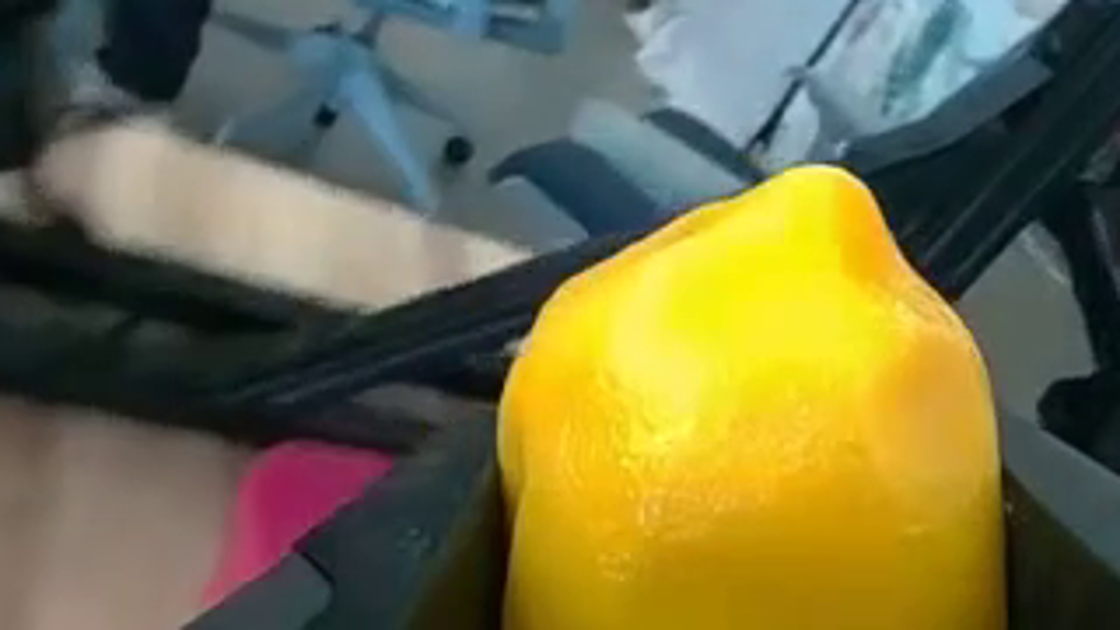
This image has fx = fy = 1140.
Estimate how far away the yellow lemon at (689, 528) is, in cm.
8.7
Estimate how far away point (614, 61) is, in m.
3.349
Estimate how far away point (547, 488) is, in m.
0.086
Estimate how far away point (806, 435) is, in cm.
8.2
